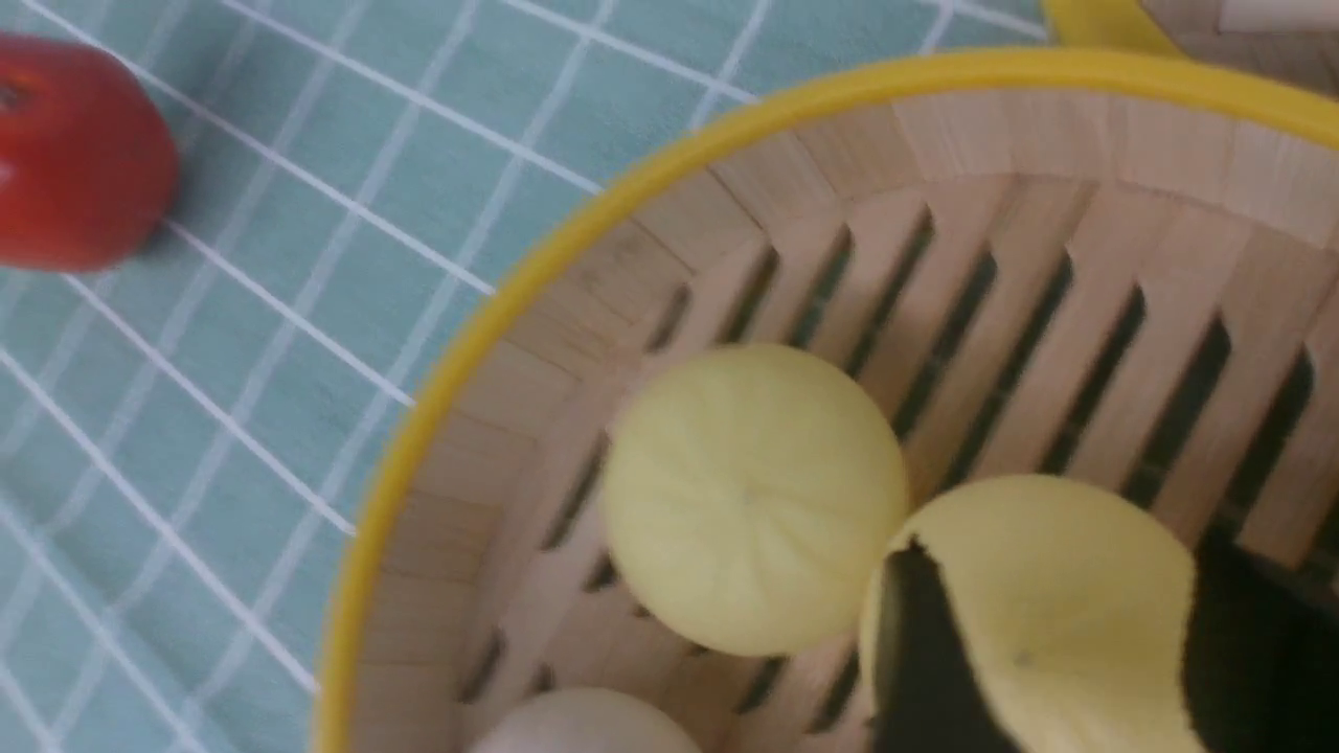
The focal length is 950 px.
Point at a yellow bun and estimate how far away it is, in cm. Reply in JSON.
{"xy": [755, 477], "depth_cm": 15.8}
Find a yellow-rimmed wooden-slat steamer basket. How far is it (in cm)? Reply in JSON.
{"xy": [1020, 223], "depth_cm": 18.1}
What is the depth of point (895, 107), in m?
0.165
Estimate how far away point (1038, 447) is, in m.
0.172
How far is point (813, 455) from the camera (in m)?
0.159
